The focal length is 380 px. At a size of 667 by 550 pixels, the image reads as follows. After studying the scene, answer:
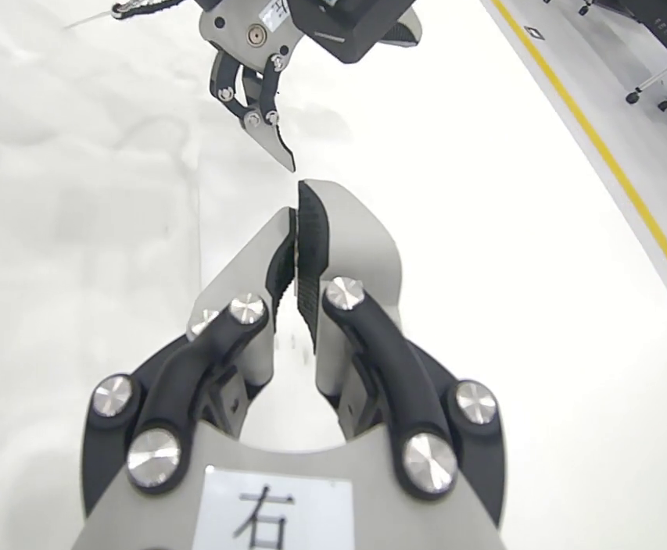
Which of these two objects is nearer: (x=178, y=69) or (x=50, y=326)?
(x=50, y=326)

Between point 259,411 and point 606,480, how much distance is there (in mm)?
226

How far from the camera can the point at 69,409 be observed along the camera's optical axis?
6.99 inches

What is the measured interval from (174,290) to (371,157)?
19.1 cm

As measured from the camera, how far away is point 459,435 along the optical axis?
71 mm

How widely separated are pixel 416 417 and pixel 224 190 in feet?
0.72

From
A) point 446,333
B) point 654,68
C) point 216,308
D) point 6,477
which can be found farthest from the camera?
point 654,68

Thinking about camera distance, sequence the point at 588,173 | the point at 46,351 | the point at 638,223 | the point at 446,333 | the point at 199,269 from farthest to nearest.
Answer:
the point at 638,223 > the point at 588,173 > the point at 446,333 > the point at 199,269 > the point at 46,351

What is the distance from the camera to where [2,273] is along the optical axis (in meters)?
0.18

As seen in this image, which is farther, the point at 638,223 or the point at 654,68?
the point at 654,68

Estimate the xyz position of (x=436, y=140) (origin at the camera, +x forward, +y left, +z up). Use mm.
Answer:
(346, -98, 125)

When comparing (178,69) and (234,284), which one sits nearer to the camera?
(234,284)

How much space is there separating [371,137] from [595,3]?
3.81 meters

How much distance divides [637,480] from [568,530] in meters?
0.07

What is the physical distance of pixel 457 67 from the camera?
1.349 feet

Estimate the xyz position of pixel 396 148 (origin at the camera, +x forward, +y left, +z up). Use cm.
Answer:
(32.4, -5.7, 11.1)

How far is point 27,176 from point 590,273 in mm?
440

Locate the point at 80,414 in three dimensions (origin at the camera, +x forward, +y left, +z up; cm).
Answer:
(17.9, 12.3, -7.0)

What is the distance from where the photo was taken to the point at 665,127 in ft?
7.21

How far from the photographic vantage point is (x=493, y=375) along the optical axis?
0.27 m

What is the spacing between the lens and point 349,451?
2.68 inches

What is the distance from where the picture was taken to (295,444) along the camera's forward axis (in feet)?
0.69

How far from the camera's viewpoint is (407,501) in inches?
2.53
